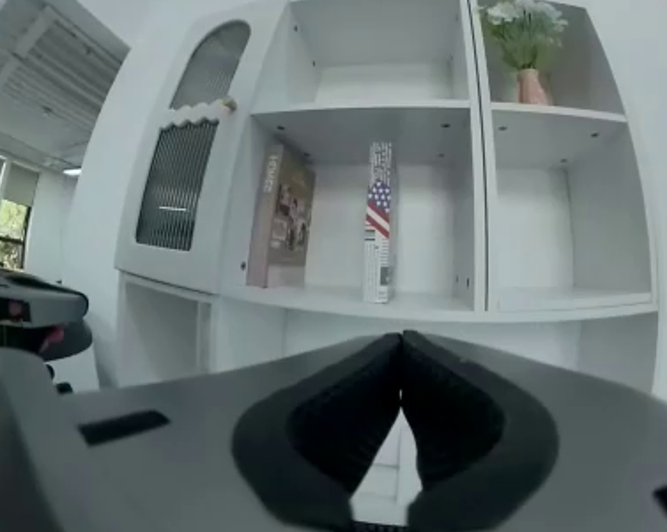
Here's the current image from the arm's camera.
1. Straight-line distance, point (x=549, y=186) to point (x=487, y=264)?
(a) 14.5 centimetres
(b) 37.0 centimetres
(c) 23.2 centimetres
b
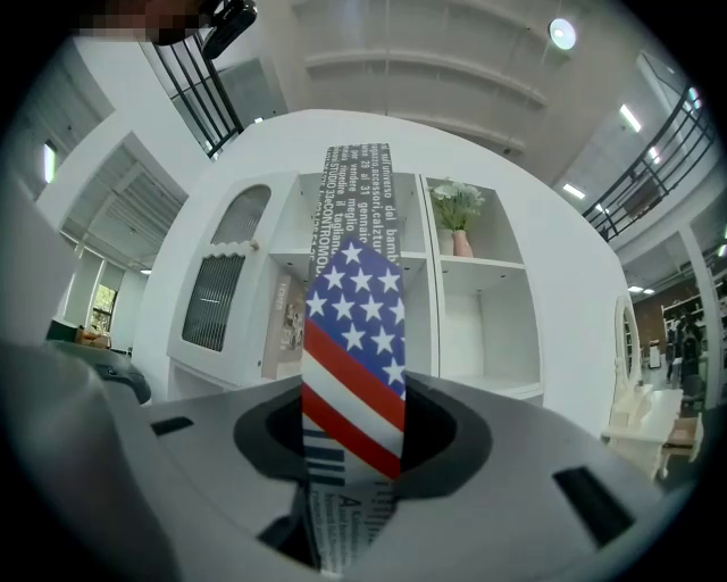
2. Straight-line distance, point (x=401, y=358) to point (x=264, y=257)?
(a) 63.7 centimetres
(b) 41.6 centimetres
b
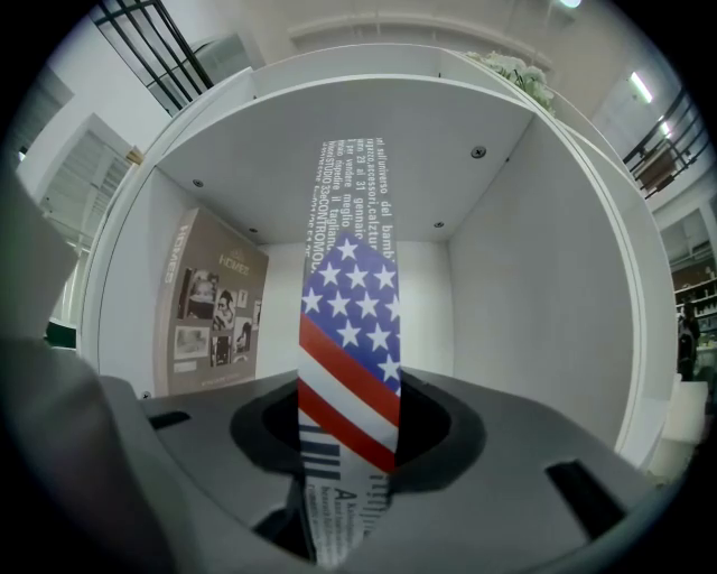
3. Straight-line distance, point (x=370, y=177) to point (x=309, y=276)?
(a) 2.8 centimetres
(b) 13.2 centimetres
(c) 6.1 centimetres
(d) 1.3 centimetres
c
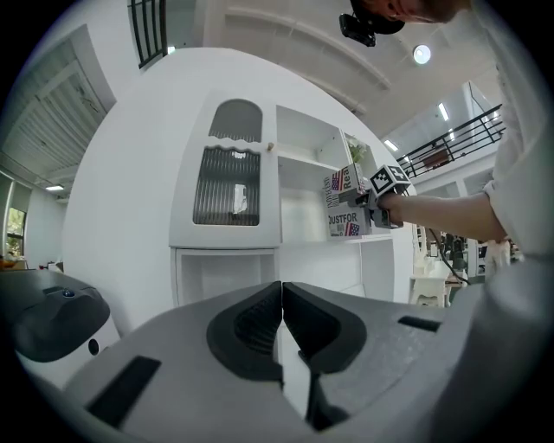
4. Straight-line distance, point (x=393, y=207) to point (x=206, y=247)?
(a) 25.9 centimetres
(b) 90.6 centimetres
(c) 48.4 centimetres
c
